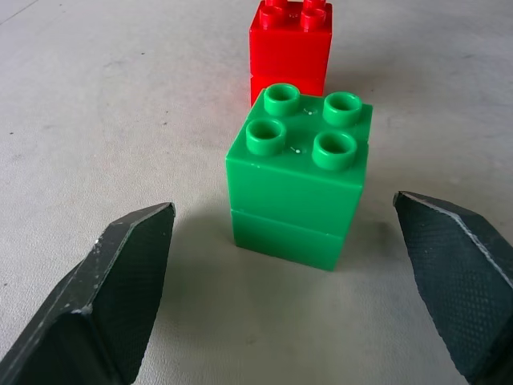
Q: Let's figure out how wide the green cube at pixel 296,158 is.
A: about 31mm
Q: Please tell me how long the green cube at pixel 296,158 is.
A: about 47mm
